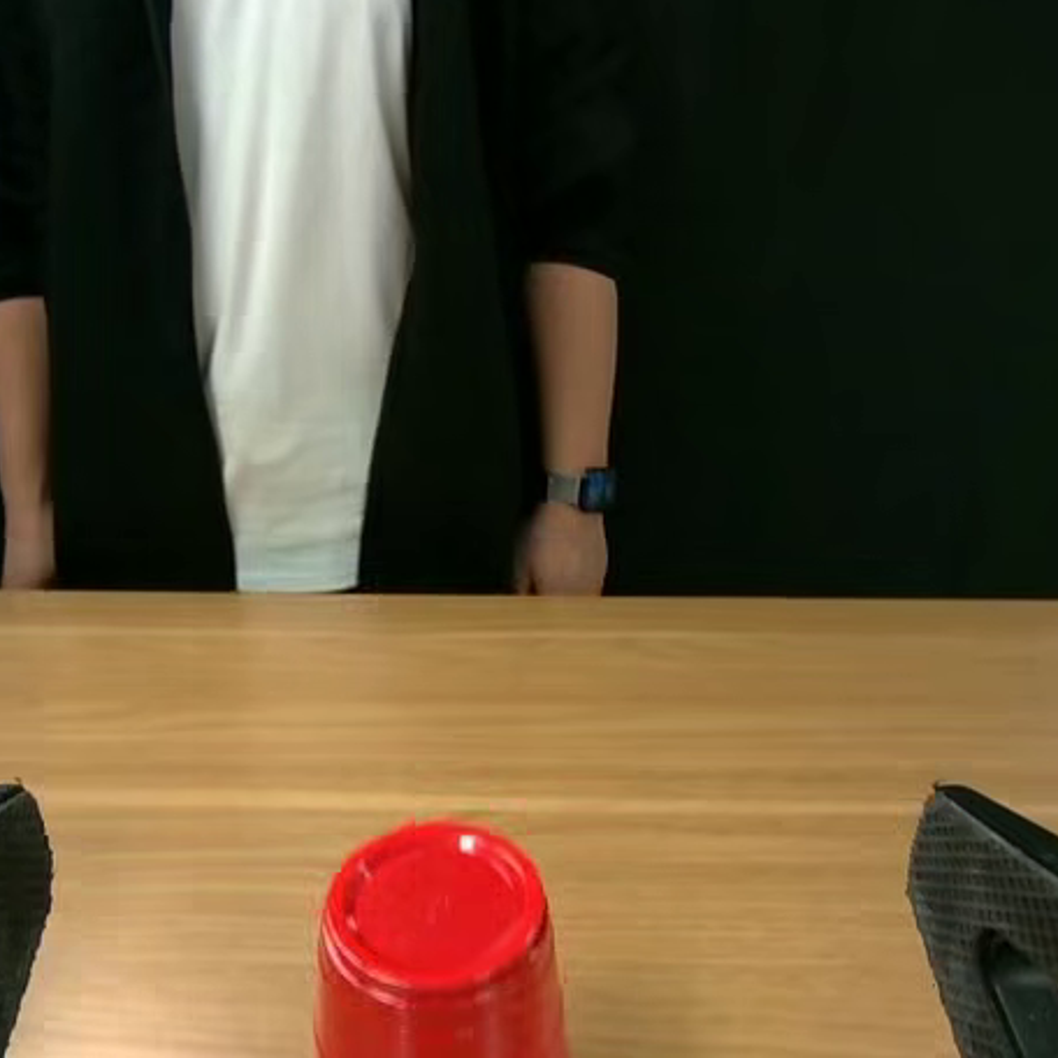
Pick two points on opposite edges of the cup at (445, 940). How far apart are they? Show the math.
Actual size ≈ 6.3 cm
Endpoints: (321, 940), (553, 940)
Size in the image = 553 − 321 = 232 px
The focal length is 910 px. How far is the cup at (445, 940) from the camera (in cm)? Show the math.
Distance = focal length × actual size / size in the image = 910 × 6.3 / 232 = 24.7 cm
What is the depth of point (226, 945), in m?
0.378
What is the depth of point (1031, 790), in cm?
45.6
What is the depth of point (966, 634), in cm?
60.4
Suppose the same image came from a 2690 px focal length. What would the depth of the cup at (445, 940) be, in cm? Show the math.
Distance = focal length × actual size / size in the image = 2690 × 6.3 / 232 = 73.0 cm
